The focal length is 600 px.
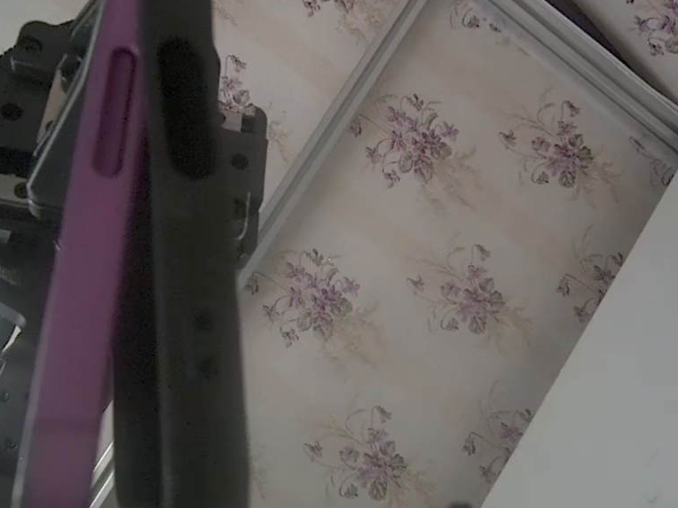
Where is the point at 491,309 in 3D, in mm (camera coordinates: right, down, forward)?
(197, 65, 810)

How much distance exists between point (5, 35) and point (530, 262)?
716 millimetres

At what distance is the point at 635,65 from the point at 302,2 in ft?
1.477

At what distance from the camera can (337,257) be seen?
77.2cm

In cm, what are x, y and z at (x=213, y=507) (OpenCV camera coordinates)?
(-1.7, 3.1, 8.0)

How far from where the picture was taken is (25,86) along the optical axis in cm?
20.6

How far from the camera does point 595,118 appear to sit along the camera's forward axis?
2.702ft

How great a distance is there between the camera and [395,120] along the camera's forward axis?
2.550ft

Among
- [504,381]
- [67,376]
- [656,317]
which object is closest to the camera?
[67,376]

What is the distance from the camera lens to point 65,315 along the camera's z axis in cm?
6.7

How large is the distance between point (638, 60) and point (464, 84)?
0.231 meters

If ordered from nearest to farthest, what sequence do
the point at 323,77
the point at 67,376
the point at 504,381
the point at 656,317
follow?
the point at 67,376 → the point at 656,317 → the point at 323,77 → the point at 504,381

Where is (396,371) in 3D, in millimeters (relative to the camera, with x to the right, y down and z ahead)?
(71, 137, 790)

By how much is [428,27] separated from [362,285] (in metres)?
0.327

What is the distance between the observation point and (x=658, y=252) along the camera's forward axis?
717 millimetres

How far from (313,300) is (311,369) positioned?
80 mm

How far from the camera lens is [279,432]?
76.5cm

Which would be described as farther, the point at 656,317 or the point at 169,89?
the point at 656,317

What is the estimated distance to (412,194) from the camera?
78.6cm

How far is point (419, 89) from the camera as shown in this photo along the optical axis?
2.561 feet

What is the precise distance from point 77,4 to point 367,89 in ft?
1.215

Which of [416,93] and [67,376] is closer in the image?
[67,376]

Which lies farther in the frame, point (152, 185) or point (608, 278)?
point (608, 278)
